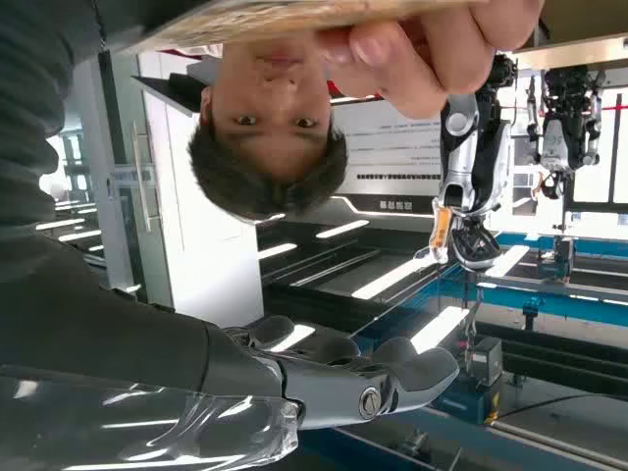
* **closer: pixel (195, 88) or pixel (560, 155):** pixel (195, 88)
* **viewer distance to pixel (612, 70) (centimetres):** 382
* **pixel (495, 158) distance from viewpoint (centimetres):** 175
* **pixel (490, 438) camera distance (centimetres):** 199
